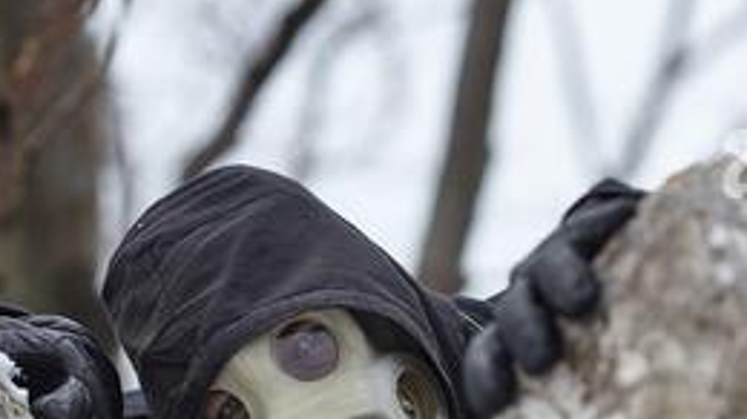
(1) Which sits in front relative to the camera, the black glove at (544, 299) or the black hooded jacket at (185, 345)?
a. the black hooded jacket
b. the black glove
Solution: b.
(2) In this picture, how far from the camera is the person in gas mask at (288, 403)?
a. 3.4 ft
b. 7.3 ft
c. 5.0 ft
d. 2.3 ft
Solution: b.
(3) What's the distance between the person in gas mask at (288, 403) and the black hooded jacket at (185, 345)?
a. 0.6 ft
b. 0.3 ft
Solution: b.
